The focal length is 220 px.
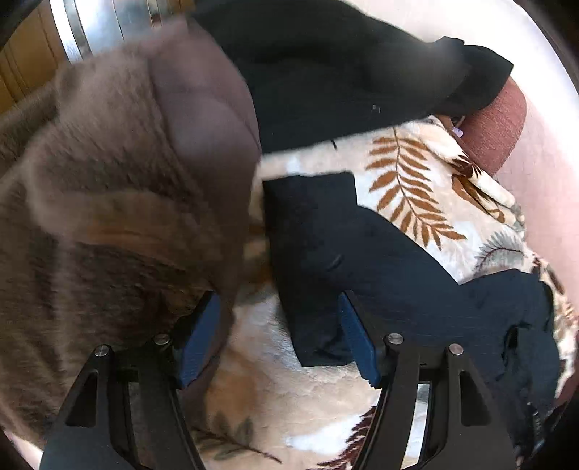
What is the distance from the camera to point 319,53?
0.195 m

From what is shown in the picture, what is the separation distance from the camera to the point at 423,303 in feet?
0.486

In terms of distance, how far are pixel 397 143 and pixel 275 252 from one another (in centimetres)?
19.2

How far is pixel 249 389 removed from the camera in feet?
0.429

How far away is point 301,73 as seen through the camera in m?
0.203

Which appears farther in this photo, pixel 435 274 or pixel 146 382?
pixel 435 274

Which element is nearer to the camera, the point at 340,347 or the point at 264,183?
the point at 340,347

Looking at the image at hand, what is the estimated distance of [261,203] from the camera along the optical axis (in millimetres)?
191

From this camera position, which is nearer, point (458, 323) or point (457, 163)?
point (458, 323)

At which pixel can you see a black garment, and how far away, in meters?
(343, 72), 0.202 meters

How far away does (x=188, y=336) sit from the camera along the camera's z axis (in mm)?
74

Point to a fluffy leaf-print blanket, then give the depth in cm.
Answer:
(416,188), 20.5 cm

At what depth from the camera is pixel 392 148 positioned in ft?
0.710

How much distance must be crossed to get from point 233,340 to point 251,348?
14 mm

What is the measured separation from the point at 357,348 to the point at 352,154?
191 mm

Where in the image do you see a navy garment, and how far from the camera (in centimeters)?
(362, 253), 16.6 centimeters

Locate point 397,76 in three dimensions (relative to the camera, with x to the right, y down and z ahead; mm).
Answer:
(148, -202, 197)

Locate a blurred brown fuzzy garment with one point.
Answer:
(108, 181)

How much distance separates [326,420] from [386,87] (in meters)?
0.342

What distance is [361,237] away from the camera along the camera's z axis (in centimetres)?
17.1

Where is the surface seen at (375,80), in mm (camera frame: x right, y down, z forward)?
(115, -189, 202)
